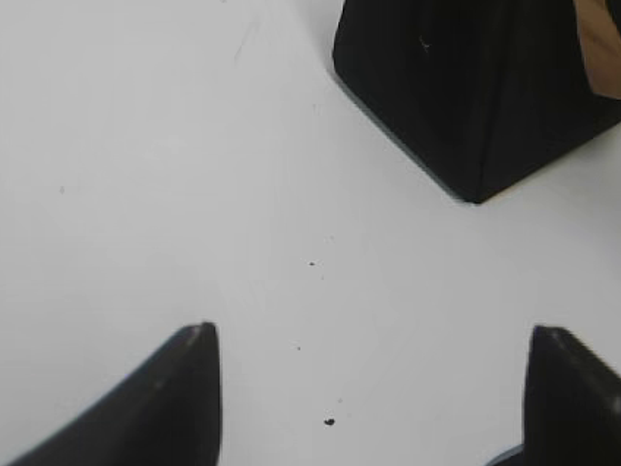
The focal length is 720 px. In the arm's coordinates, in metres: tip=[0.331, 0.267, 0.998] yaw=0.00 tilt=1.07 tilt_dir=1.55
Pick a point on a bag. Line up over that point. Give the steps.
Bag: at (506, 21)
Going straight down, the gripper lands: below the image
Offset right in the image ≈ 0.075 m
Offset up in the image ≈ 0.249 m
Image right, in the arm's axes = (cos(yaw), sin(yaw)) = (cos(0.00), sin(0.00)) = (1.000, 0.000)
Image up, in the arm's axes = (-sin(yaw), cos(yaw)) = (0.000, 1.000)
Move = offset right · image right + offset up · image up = 0.075 · (1.000, 0.000) + 0.249 · (0.000, 1.000) = (0.075, 0.249) m
Target = tip + move = (0.331, 0.267) + (0.075, 0.249) = (0.406, 0.516) m
Length of the move = √(0.075² + 0.249²) = 0.260 m
Lined up before moving (within 0.02 m)? 0.260 ≥ 0.02, so no
